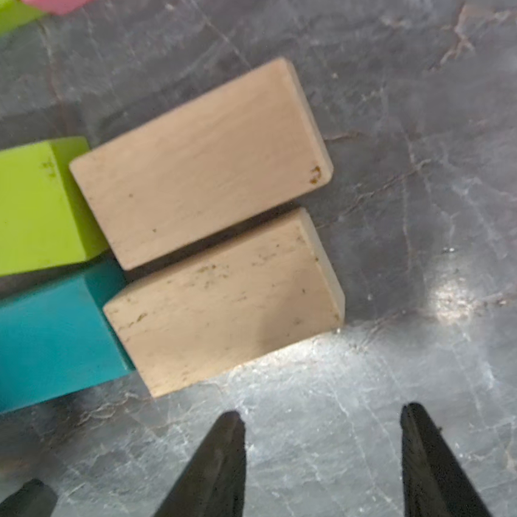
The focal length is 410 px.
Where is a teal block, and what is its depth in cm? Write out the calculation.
Position in the image: (27, 350)
Opposite edges: (12, 296), (51, 398)
Size in pixels = sqrt((51 - 12)**2 + (398 - 296)**2) = 109 px
True size ~ 3.1 cm
Distance = focal length * true size / size in pixels = 410 * 3.1 / 109 = 11.7 cm
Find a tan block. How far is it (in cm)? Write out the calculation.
Position in the image: (250, 296)
Opposite edges: (128, 352), (329, 263)
Size in pixels = sqrt((329 - 128)**2 + (352 - 263)**2) = 220 px
True size ~ 6.2 cm
Distance = focal length * true size / size in pixels = 410 * 6.2 / 220 = 11.6 cm
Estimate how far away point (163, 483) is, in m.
0.142
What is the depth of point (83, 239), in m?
0.107
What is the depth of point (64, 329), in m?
0.116
